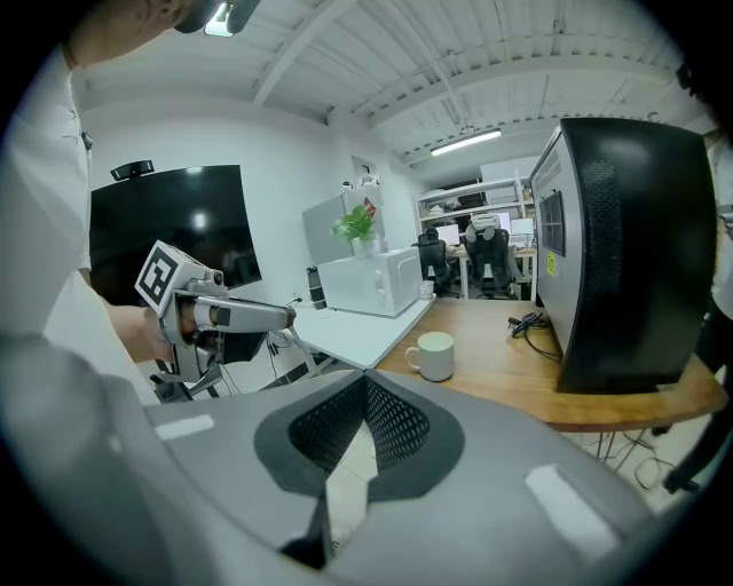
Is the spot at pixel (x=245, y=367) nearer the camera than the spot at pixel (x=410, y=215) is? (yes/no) yes
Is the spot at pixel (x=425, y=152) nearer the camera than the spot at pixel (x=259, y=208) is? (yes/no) no
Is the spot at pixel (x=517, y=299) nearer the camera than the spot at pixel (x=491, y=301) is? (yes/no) no
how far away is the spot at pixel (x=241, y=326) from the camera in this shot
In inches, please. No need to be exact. 6 in
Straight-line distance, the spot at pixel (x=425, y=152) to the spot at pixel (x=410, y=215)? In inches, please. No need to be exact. 57 in
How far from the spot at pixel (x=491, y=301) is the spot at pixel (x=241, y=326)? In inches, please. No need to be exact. 34 in
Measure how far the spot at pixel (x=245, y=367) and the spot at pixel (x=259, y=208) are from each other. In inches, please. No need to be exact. 48 in
